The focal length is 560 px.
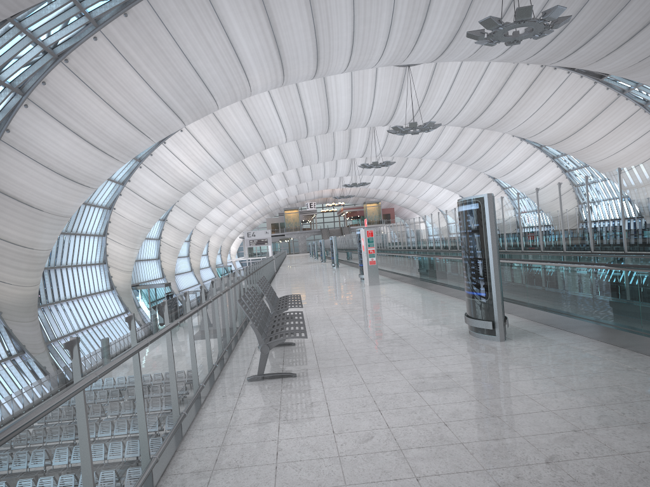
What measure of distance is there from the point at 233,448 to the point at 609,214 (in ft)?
24.6

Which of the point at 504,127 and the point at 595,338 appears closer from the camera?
the point at 595,338

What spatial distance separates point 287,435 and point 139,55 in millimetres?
24528

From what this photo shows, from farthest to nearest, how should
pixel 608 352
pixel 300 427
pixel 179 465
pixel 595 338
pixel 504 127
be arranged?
pixel 504 127
pixel 595 338
pixel 608 352
pixel 300 427
pixel 179 465

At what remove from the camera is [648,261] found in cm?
776

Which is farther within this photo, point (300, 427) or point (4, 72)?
point (4, 72)

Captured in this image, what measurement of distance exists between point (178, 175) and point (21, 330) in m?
19.7

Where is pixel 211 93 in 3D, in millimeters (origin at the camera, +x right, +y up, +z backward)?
(-5998, 7903, -29633)

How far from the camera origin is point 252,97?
42177mm

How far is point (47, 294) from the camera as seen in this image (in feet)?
115

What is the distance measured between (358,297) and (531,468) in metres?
11.2

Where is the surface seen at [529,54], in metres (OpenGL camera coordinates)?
(12.06, 11.20, -33.28)

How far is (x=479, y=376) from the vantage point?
5.47 meters

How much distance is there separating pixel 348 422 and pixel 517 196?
371 inches

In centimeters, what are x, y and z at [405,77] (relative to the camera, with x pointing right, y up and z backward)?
(619, 1279, -4339)

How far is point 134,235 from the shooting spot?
47322 millimetres

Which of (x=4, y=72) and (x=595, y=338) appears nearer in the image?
(x=595, y=338)

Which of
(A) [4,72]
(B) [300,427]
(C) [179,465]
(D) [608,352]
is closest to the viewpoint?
(C) [179,465]

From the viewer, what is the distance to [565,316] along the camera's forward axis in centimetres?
748

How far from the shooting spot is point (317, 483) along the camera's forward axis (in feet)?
11.0

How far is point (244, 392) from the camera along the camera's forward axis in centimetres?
564

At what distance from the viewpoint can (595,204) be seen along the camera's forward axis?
9469mm

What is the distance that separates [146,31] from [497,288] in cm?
2219
